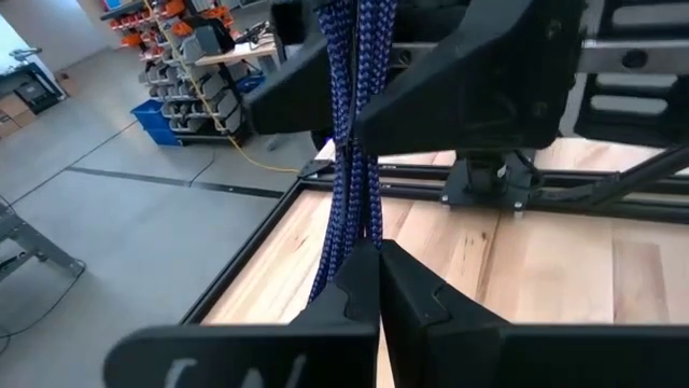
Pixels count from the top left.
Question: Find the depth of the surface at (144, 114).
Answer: Around 11.9 feet.

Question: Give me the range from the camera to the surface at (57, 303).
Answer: Around 7.3 feet.

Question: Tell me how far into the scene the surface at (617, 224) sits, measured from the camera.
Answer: Around 1.5 feet.

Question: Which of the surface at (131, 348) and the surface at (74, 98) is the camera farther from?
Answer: The surface at (74, 98).

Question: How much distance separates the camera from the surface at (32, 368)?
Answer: Around 6.1 feet.

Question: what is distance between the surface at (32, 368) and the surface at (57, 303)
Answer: Around 1.6 feet.

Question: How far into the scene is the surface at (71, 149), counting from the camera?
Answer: Around 14.5 feet.

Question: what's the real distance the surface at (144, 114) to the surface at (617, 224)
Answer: Around 13.6 feet.

